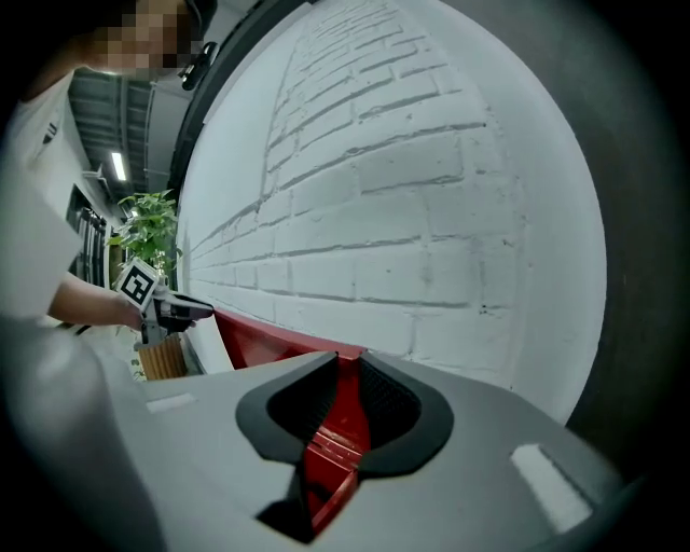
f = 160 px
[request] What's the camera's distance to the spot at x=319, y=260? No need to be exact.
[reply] Approximately 22 centimetres
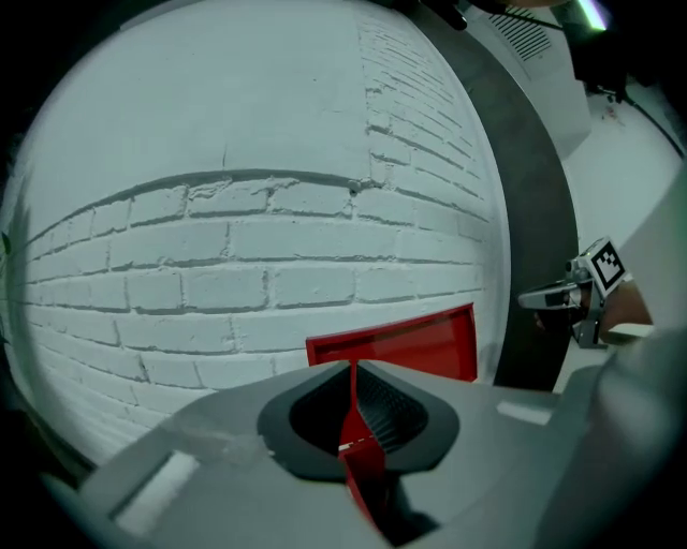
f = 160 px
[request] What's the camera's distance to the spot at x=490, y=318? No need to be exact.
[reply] Approximately 37 centimetres
